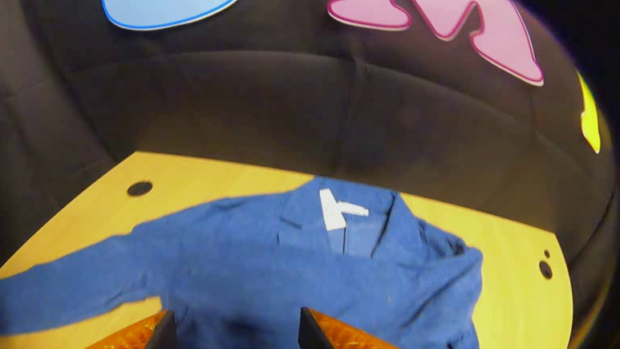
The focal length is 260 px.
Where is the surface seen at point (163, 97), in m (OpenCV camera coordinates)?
(-0.272, -0.187, 0.429)

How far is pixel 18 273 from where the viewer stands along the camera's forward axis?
0.540ft

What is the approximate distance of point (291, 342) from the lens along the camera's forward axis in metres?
0.20

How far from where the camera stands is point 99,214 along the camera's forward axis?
335mm

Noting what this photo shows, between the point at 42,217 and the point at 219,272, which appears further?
the point at 42,217

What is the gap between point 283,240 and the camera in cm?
33.6

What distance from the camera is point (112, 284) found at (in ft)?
0.70

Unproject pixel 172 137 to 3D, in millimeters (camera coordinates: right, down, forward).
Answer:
(-288, -101, 495)

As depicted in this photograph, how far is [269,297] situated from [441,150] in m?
0.38

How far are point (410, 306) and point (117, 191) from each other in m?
0.54

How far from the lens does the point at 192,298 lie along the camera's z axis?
8.78 inches

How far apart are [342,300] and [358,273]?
1.97 inches

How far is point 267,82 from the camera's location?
15.63 inches

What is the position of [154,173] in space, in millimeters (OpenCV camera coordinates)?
(-317, -12, 462)

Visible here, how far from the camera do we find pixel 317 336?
104mm

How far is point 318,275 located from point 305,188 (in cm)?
19.4

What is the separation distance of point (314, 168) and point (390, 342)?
360 millimetres

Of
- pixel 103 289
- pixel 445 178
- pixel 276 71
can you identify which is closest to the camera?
pixel 103 289

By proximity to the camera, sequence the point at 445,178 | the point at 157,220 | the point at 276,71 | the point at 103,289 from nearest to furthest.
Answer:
the point at 103,289 → the point at 157,220 → the point at 276,71 → the point at 445,178

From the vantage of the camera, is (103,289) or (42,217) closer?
(103,289)

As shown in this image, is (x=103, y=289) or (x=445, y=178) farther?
(x=445, y=178)

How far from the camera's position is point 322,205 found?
0.41 meters

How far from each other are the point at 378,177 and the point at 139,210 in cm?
43.4
